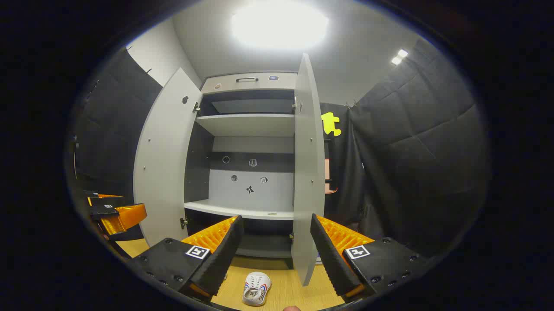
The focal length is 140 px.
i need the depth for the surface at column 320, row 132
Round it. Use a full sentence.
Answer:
The depth of the surface at column 320, row 132 is 24 cm.
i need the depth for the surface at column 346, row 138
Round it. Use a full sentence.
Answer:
The depth of the surface at column 346, row 138 is 121 cm.
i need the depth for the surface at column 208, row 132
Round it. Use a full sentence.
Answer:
The depth of the surface at column 208, row 132 is 70 cm.
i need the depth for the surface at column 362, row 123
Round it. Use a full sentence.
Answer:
The depth of the surface at column 362, row 123 is 107 cm.
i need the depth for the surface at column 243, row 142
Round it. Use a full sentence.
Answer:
The depth of the surface at column 243, row 142 is 79 cm.
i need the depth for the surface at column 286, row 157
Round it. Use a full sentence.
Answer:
The depth of the surface at column 286, row 157 is 78 cm.
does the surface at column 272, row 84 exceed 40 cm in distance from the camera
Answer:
Yep
